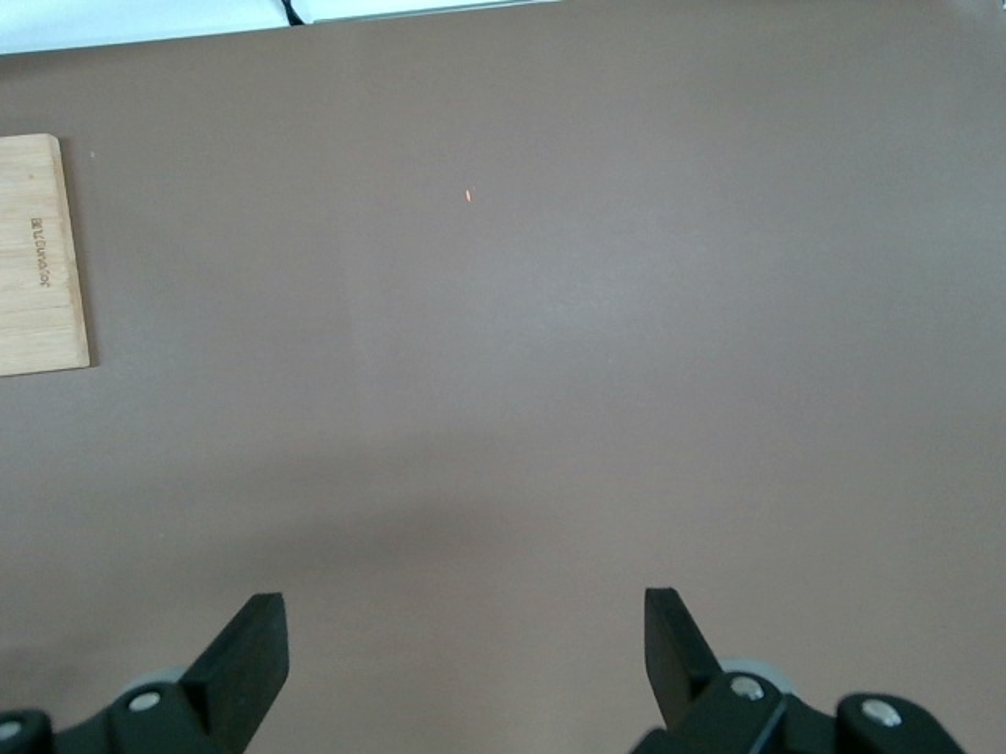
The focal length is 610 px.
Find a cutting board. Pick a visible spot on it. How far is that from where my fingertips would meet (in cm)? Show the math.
Where the fingertips would meet: at (466, 600), depth ~ 16.4 cm
Cutting board: at (43, 336), depth ~ 62.5 cm
Forward = object depth - fingertip depth = 62.5 - 16.4 = 46.1 cm
Right of the fingertips ~ -47.1 cm
Down from the fingertips ~ -10.4 cm
Straight-line distance = sqrt(forward**2 + right**2 + down**2) = sqrt(46.1**2 + (-47.1)**2 + (-10.4)**2) = 66.7 cm
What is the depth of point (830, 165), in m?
0.650
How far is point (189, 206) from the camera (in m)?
0.634
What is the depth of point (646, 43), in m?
0.641
